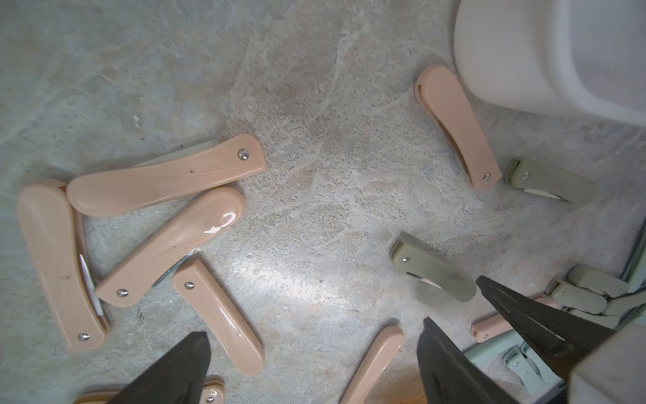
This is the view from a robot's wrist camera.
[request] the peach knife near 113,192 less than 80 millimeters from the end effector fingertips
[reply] no
